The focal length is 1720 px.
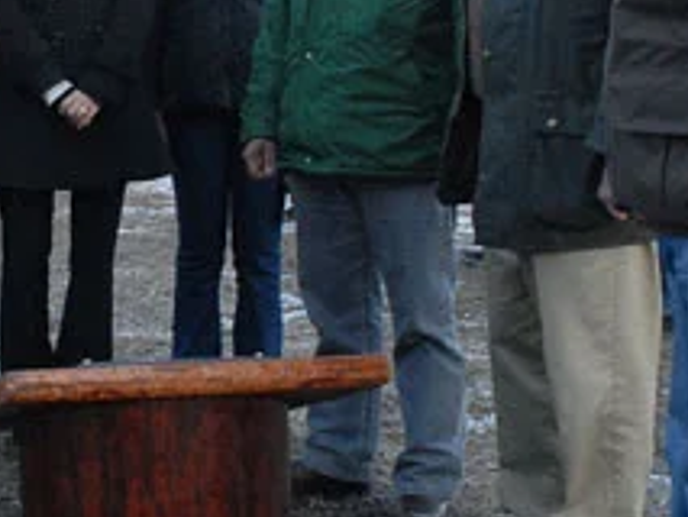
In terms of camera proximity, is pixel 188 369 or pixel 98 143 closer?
pixel 188 369

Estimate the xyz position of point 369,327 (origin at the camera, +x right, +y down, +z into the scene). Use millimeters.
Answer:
(70, 197, 4991)

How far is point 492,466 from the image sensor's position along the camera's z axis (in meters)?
5.52

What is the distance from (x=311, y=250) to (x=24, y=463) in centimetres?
156

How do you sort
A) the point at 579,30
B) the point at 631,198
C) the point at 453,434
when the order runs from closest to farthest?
the point at 631,198 → the point at 579,30 → the point at 453,434

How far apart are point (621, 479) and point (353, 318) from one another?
1110 mm

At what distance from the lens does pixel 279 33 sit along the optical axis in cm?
497

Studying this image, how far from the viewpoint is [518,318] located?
433 centimetres

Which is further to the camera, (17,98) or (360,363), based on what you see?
(17,98)

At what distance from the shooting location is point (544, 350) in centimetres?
417

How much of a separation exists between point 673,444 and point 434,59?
162 cm

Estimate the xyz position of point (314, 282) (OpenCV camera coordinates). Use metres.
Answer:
(-0.08, 0.07, 4.95)

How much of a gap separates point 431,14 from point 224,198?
122 centimetres

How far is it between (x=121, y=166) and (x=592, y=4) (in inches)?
74.6

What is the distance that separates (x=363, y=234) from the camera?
16.0ft

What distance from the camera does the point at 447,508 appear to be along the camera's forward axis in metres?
4.78

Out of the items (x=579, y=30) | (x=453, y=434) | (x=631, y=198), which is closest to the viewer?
(x=631, y=198)

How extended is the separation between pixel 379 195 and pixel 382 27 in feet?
1.49

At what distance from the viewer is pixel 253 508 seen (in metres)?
3.46

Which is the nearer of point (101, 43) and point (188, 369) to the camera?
point (188, 369)

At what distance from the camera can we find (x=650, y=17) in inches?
123

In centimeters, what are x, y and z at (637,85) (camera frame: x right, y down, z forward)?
(52, -31, 315)

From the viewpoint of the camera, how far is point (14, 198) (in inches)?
210
